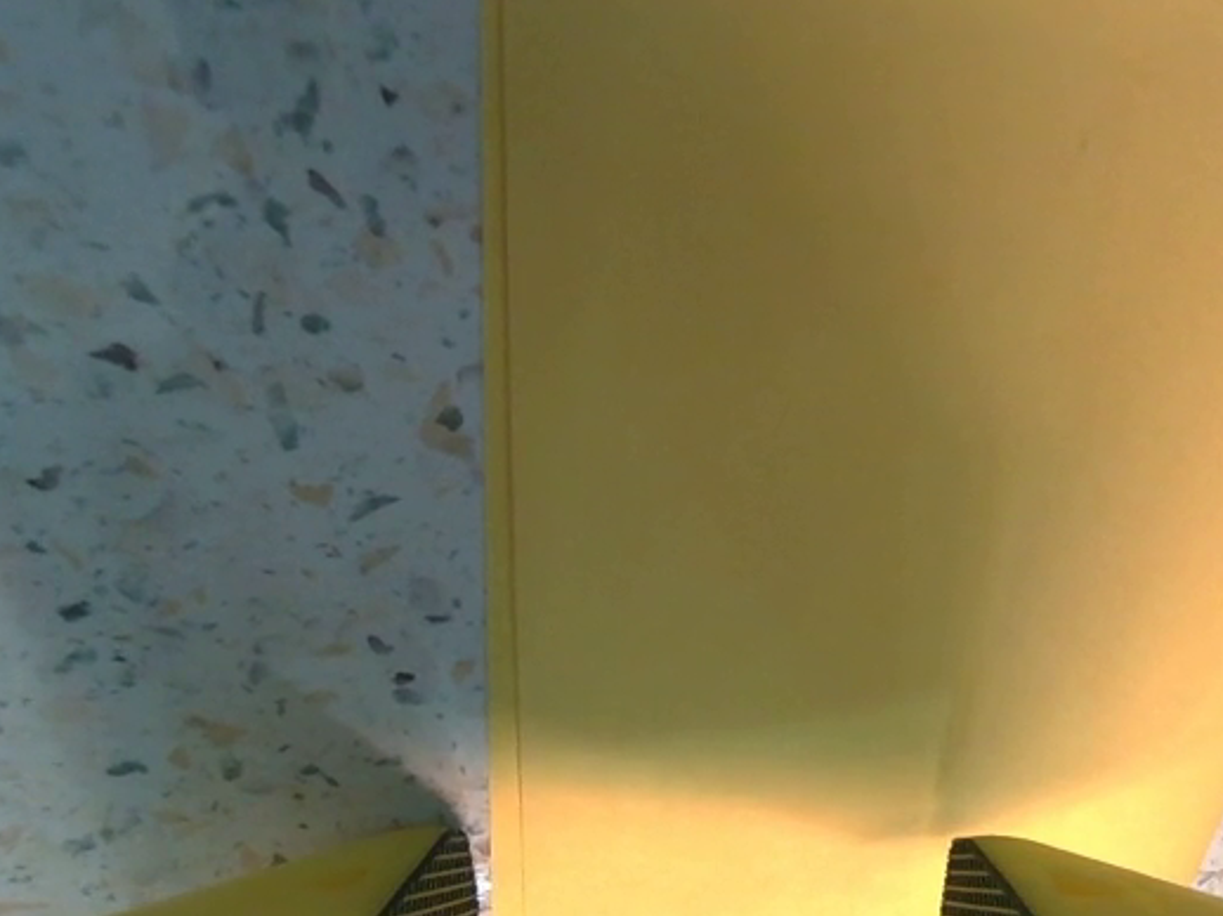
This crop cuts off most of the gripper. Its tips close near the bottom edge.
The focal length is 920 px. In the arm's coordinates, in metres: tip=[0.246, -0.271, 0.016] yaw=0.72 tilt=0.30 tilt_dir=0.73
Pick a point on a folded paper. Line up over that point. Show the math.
Folded paper: at (886, 445)
Where the gripper would land: (690, 828)
Gap right in the picture: about 0.019 m
Gap up in the picture: about 0.042 m
Picture right, in the arm's axes = (cos(yaw), sin(yaw)) = (cos(0.72), sin(0.72)) = (0.752, 0.659)
Picture up, in the arm's axes = (-sin(yaw), cos(yaw)) = (-0.659, 0.752)
Move = gap right * picture right + gap up * picture up = 0.019 * (0.752, 0.659) + 0.042 * (-0.659, 0.752) = (-0.013, 0.044) m
Target = tip + move = (0.246, -0.271) + (-0.013, 0.044) = (0.233, -0.227) m
Distance to move = sqrt((-0.013)^2 + 0.044^2) = 0.046 m
Already lined up (within 0.02 m)? 0.046 >= 0.02, so no
